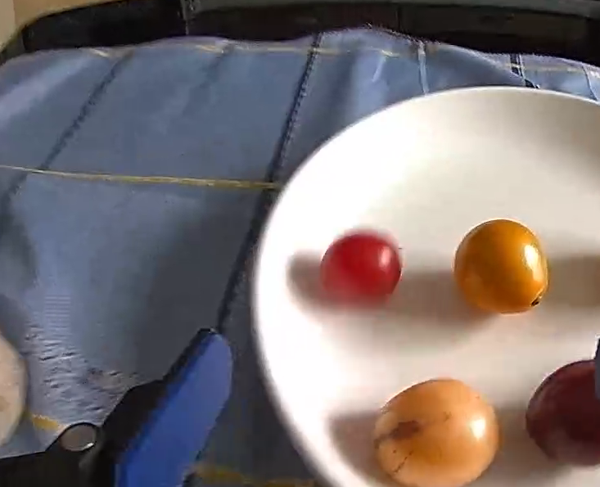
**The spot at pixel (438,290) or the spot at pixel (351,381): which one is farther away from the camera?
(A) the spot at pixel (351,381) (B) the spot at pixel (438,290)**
(B) the spot at pixel (438,290)

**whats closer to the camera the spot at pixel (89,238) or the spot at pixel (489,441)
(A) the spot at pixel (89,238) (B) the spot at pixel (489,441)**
(B) the spot at pixel (489,441)

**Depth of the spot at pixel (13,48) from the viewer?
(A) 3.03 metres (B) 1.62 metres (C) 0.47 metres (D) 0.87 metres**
(C) 0.47 metres

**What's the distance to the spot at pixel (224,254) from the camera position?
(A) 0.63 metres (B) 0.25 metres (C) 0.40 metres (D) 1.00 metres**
(B) 0.25 metres

